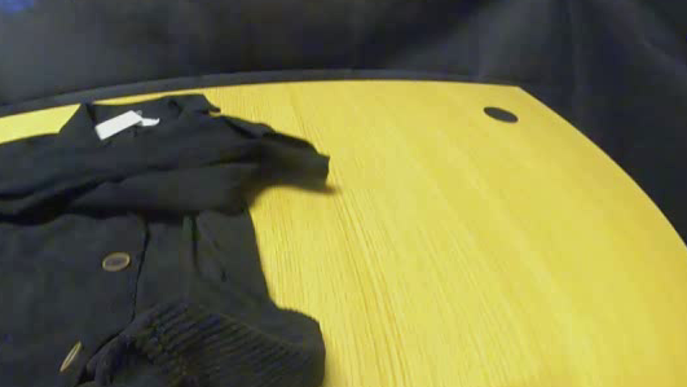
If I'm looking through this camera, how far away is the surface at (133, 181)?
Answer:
The surface at (133, 181) sits about 32.5 centimetres away.
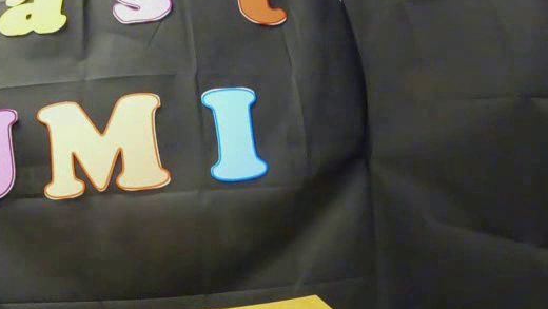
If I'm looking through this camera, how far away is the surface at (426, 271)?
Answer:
The surface at (426, 271) sits about 92.8 centimetres away.
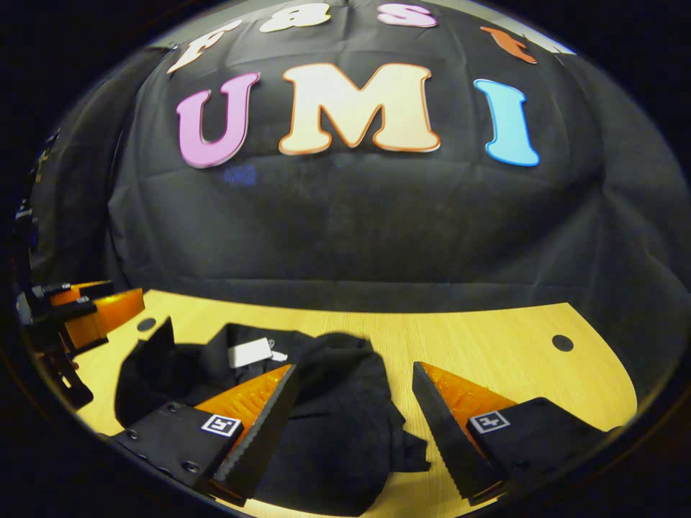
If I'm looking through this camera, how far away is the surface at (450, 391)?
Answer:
The surface at (450, 391) sits about 9.4 centimetres away.
